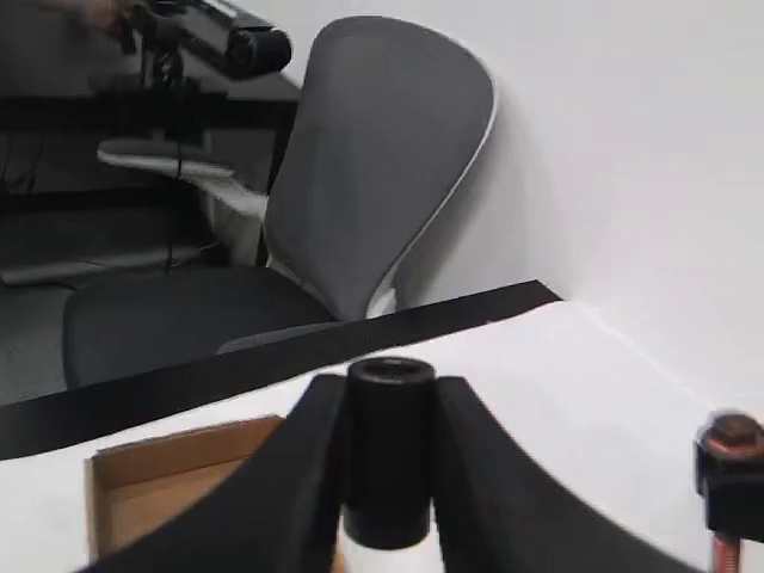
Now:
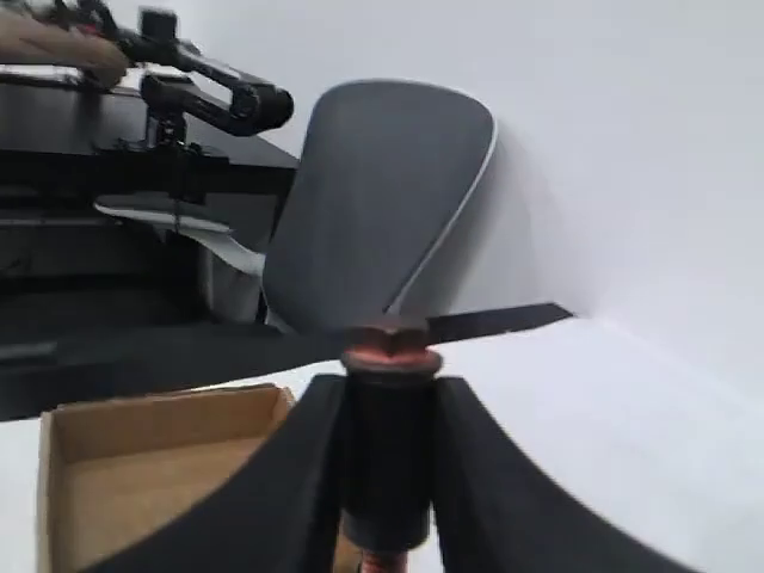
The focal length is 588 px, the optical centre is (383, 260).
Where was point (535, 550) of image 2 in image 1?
on the gripper
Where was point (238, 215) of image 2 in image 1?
[238, 151]
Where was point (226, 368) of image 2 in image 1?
[234, 376]
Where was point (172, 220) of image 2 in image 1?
[174, 167]
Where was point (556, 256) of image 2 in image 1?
[545, 233]
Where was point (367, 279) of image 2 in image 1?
[364, 241]
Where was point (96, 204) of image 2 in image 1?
[100, 152]
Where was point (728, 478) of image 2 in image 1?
[669, 478]
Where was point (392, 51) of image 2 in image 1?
out of view
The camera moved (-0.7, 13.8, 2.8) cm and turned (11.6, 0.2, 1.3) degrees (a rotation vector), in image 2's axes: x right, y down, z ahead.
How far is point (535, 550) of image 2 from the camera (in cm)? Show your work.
Same point in image 1: it moves with the camera, so can't triangulate
Depth by eye ≈ 6.2 cm
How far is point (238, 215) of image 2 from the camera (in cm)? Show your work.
Same point in image 1: (238, 151)
Lens distortion: small
Corrected for the turn = (238, 151) rotated by (-11.6, -0.2, -1.3) degrees = (237, 274)
Disparity in y = 274 − 215 = 59 px
Pixels from centre = 274 − 260 = 14 px
Depth = (focal length × move down − pixels from centre × move ahead) / disparity = (588 × 13.8 − 14 × 2.8) / 59 = (8114.4 − 39.2) / 59 = 8075.2 / 59 = 136.9 cm
